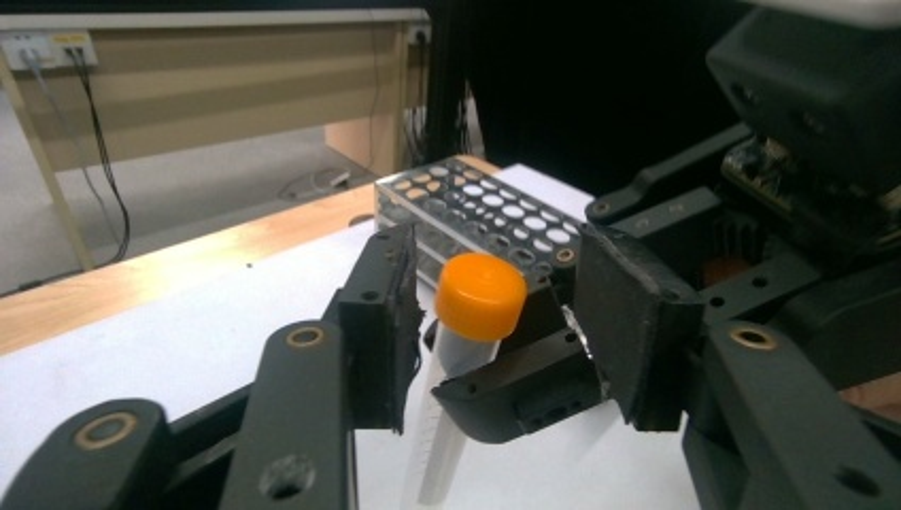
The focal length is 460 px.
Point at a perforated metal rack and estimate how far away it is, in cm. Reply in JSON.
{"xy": [474, 215], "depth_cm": 37.8}
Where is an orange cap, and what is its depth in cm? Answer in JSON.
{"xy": [479, 294], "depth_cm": 11.1}
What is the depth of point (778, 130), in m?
0.118
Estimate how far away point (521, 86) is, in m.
1.368
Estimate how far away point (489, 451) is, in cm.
28.4
